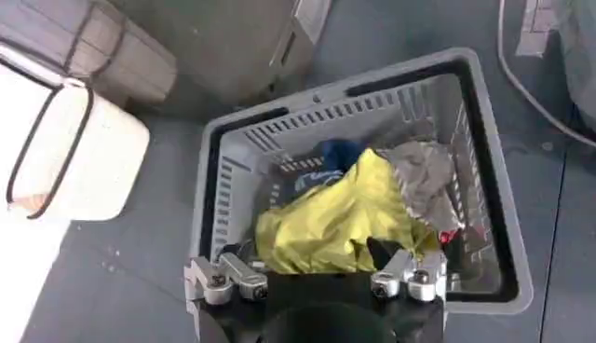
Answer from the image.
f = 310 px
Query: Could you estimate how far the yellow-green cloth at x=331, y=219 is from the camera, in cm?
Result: 33.6 centimetres
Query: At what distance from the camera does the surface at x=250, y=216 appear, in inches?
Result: 18.0 inches
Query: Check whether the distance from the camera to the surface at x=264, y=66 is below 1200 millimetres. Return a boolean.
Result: true
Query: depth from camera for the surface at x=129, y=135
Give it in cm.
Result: 73.3 centimetres
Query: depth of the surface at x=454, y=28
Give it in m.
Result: 0.440 metres
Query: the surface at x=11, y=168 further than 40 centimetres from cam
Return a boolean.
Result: true
